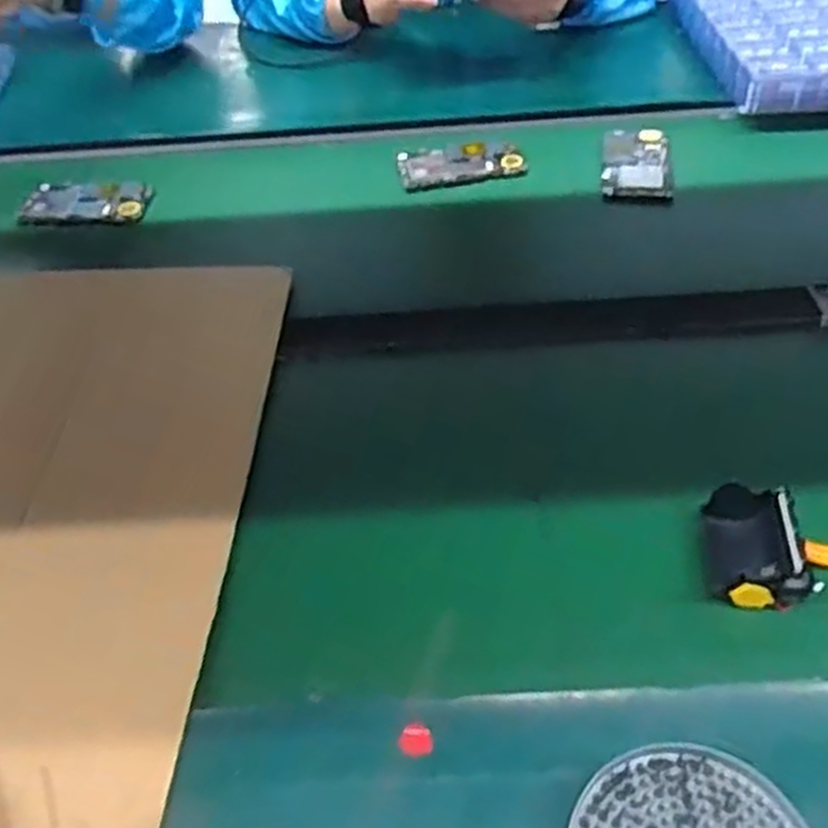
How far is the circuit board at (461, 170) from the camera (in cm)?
87.0
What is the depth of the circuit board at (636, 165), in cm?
85.0
